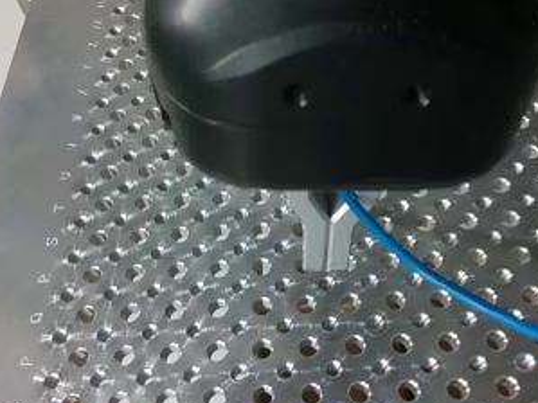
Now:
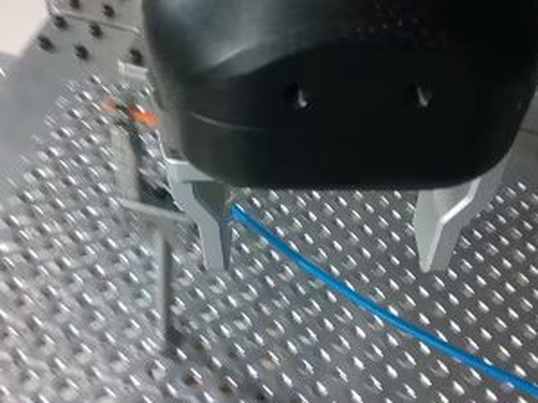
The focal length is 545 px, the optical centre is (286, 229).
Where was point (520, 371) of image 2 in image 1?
out of view
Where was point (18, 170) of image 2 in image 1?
[83, 77]
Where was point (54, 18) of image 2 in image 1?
out of view
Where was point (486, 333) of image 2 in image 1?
out of view
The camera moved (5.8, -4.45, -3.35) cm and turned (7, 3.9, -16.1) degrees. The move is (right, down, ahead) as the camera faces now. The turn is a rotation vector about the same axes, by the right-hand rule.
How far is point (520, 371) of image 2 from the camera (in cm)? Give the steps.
In image 1: out of view, so can't triangulate
Depth by eye ≈ 33.7 cm
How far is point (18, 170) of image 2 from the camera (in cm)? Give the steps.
In image 1: (83, 77)
Lens distortion: small
Corrected for the turn = (83, 77) rotated by (-7, -3.9, 16.1) degrees = (89, 89)
Disparity in y = 89 − 170 = -81 px
Pixels from centre = 89 − 229 = -140 px
Depth = (focal length × move down − pixels from centre × move ahead) ÷ disparity = (545 × (-4.45) − (-140) × (-3.35)) ÷ (-81) = (-2425.25 − 469) ÷ (-81) = -2894.25 ÷ (-81) = 35.7 cm
